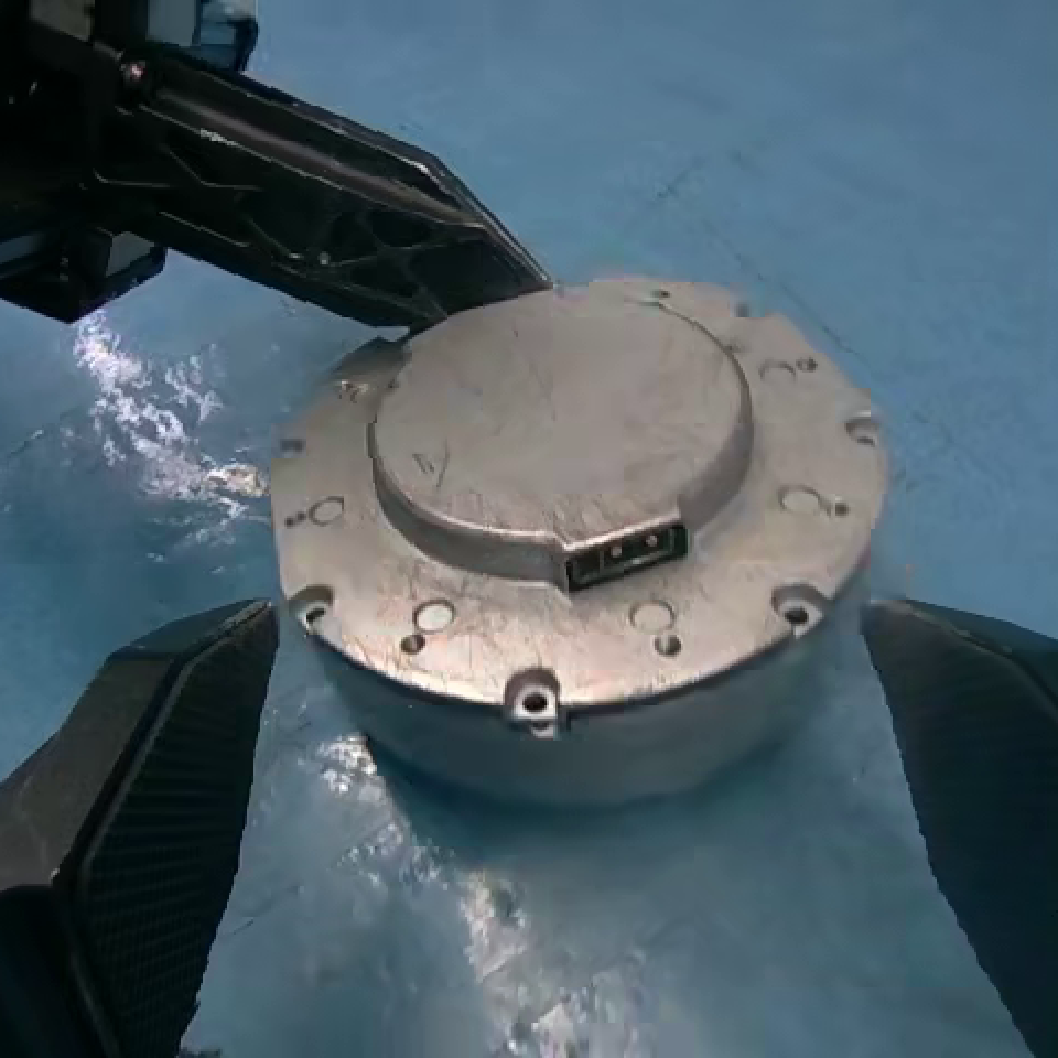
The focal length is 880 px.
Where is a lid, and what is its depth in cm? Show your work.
Position in the image: (565, 430)
Opposite edges: (274, 541), (869, 541)
Size in pixels = 869 - 274 = 595 px
True size ≈ 8.1 cm
Distance from the camera = focal length * true size / size in pixels = 880 * 8.1 / 595 = 12.0 cm
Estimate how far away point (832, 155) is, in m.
0.246
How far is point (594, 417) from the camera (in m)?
0.124
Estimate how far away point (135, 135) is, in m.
0.134
